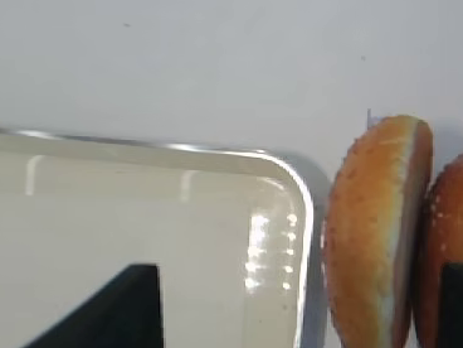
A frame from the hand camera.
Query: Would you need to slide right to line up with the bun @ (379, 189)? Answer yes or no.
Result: yes
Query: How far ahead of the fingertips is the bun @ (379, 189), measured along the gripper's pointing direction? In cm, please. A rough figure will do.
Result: 7
